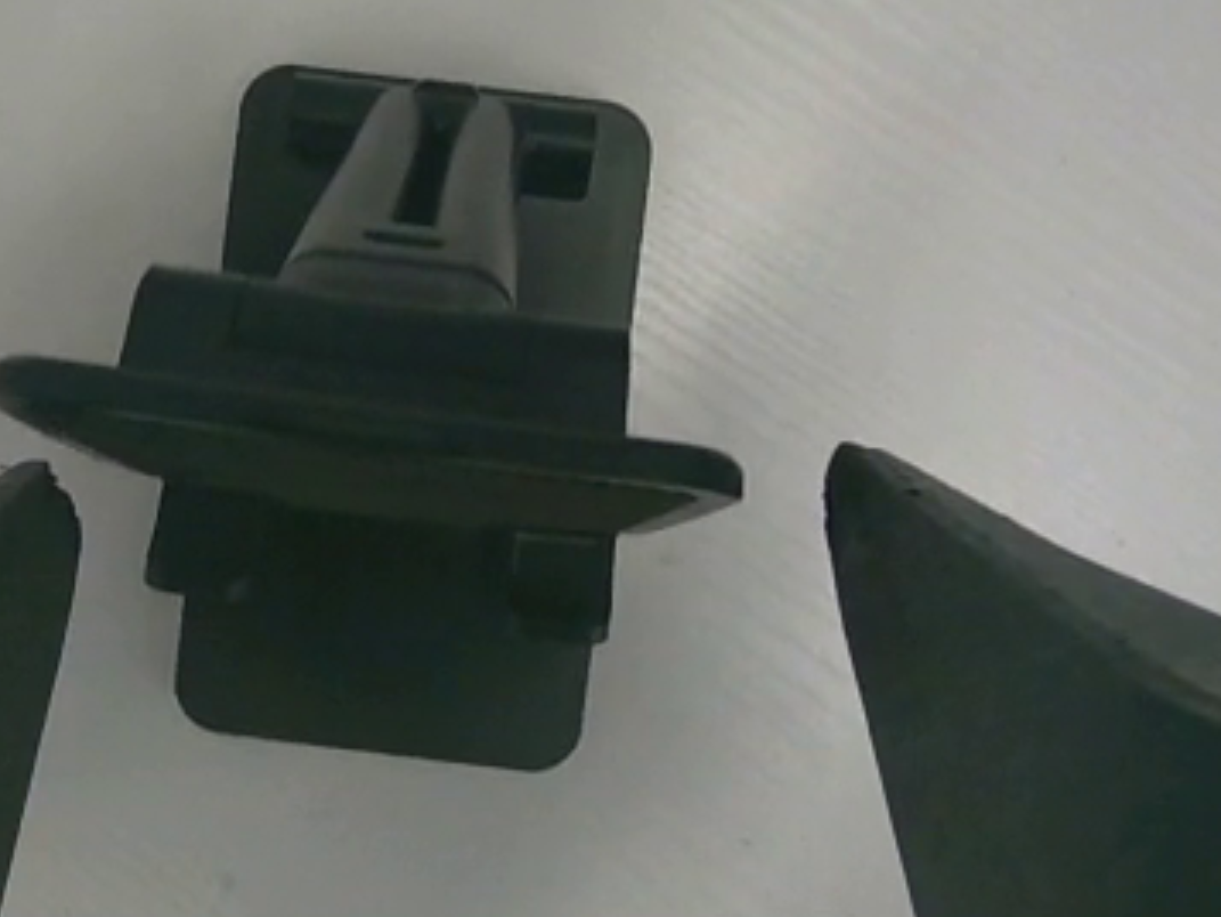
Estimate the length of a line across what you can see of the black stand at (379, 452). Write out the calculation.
Actual size ≈ 12.0 cm
Edge pixels: (179, 671), (648, 159)
Size in pixels = √((648 − 179)² + (671 − 159)²) = 694 px
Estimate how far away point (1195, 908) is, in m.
0.076
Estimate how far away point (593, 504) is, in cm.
13.0
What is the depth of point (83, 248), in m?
0.235
